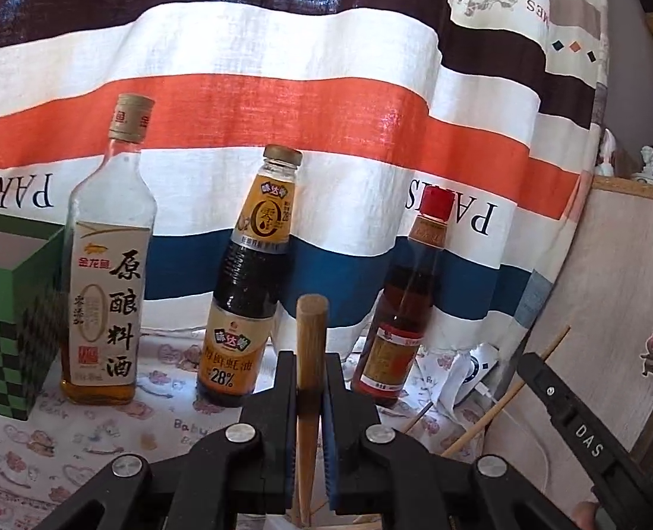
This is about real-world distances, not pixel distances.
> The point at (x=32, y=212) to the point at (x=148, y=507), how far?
That's roughly 32.3 cm.
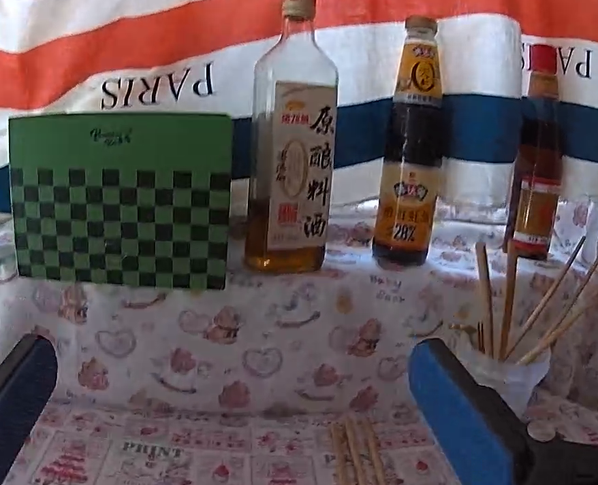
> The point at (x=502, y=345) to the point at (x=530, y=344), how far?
That's roughly 8.3 cm.
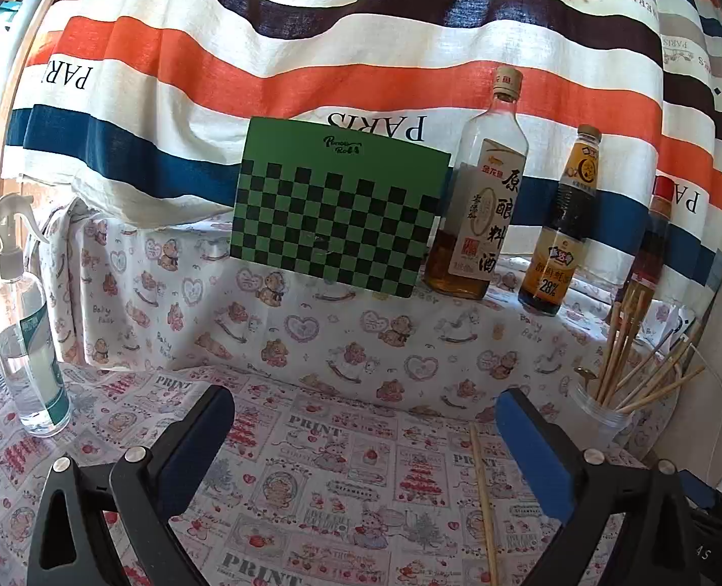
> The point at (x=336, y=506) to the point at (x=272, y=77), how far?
That's roughly 43.6 cm.
